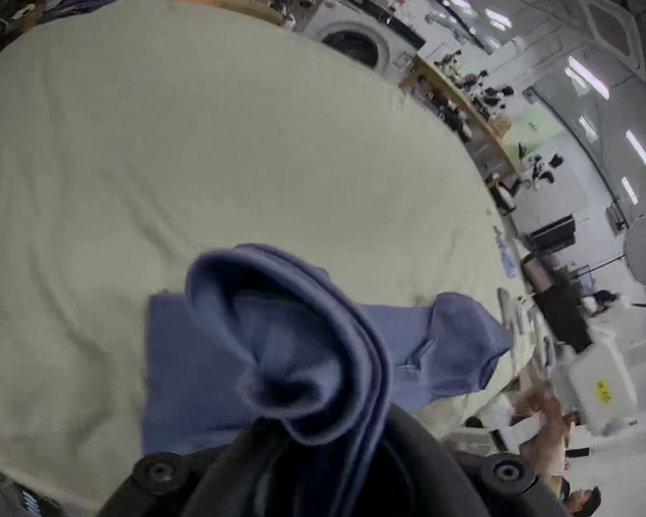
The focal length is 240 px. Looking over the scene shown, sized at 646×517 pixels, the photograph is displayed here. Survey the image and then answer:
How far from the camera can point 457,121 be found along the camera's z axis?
3.26 metres

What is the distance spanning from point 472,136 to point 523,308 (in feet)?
14.48

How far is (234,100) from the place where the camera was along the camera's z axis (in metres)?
0.28

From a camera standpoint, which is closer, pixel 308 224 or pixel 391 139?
pixel 308 224

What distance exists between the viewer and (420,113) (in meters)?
0.76

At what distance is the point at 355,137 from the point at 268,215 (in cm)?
26.5

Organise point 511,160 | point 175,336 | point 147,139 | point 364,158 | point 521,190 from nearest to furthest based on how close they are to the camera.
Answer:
point 175,336, point 147,139, point 364,158, point 511,160, point 521,190

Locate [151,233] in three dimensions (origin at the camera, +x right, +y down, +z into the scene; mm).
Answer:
(-144, -23, 166)

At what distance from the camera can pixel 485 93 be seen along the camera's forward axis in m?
2.85

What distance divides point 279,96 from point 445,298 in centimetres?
41.0

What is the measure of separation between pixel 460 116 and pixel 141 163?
4740mm

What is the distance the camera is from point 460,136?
3487 mm

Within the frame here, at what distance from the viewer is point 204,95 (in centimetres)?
25.1

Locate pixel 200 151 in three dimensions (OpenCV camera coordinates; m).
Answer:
(-0.132, -0.117, 0.219)

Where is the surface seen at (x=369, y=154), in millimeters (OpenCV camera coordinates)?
(83, -188, 395)

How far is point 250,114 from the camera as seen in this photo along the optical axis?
0.28 m

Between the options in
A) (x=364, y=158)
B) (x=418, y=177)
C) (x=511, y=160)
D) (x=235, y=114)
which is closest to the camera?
(x=235, y=114)

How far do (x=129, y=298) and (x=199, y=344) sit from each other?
2.61 inches

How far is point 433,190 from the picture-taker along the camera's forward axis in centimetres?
48.5

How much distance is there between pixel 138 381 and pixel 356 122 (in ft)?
1.68

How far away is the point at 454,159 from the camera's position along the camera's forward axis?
2.407 feet

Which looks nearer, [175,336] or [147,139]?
[175,336]

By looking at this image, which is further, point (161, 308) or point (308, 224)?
point (308, 224)
